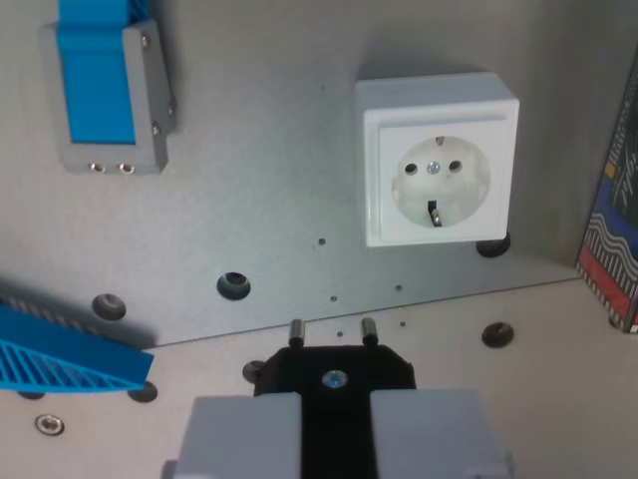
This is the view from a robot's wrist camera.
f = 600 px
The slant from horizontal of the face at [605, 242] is 89°.
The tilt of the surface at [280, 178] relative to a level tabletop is 0°.
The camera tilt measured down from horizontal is 62°.
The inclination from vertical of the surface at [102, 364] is 0°.
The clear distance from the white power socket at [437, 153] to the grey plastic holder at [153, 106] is 3.2 inches.
